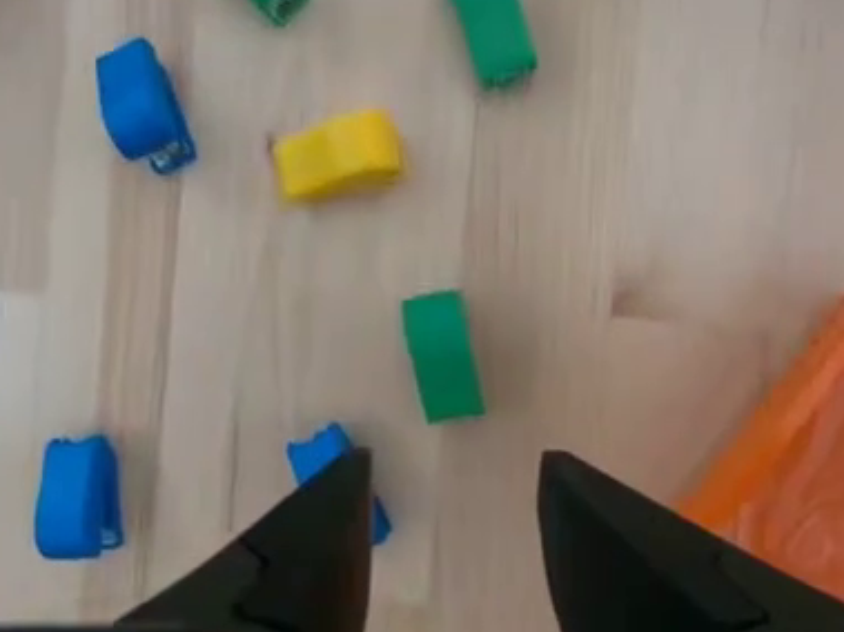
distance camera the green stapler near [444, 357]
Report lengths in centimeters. 20.4 cm
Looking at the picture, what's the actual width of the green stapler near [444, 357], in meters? 0.017 m
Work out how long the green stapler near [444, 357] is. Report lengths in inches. 1.4 in
